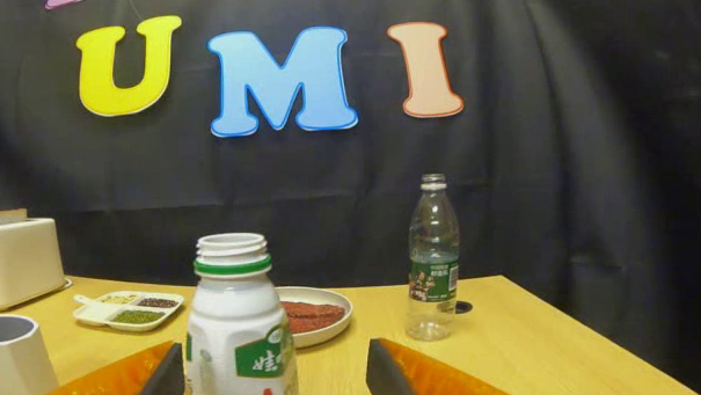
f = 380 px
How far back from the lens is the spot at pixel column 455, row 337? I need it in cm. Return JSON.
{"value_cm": 44.7}

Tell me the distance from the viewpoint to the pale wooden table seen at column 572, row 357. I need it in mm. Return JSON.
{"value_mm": 335}

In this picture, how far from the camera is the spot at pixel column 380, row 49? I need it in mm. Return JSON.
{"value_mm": 926}

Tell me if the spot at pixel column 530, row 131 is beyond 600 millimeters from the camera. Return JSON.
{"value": true}

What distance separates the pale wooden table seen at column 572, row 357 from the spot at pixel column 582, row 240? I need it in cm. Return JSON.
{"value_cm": 54.8}

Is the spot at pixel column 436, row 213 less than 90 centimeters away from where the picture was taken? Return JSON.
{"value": true}

